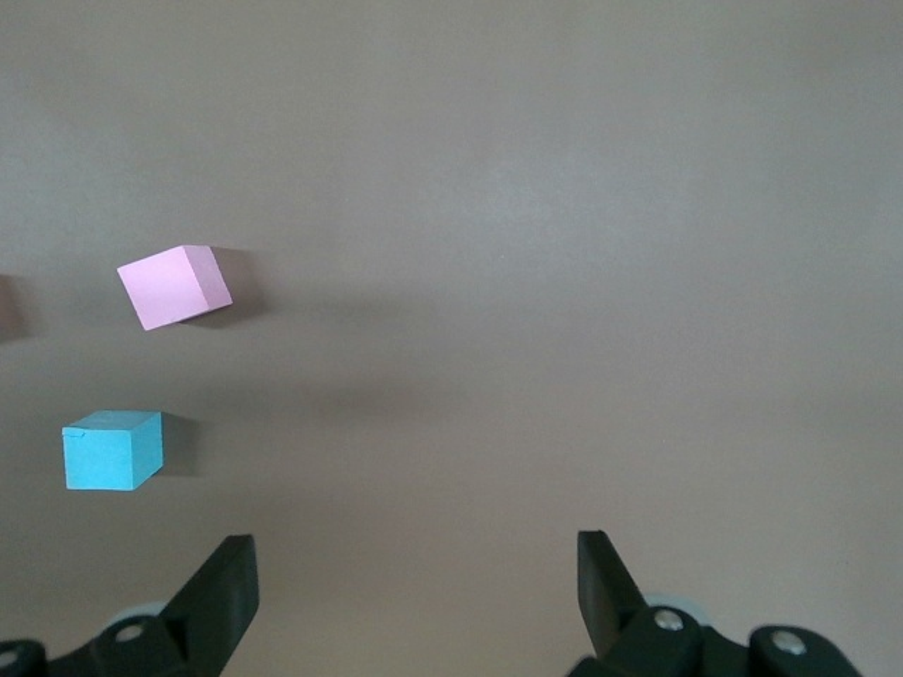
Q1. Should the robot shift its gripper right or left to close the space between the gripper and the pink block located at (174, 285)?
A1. left

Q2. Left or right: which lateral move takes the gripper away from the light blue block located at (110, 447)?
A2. right

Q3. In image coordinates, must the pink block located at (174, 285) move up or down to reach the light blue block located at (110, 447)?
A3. down

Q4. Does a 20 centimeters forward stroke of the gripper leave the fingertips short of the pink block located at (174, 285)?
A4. yes

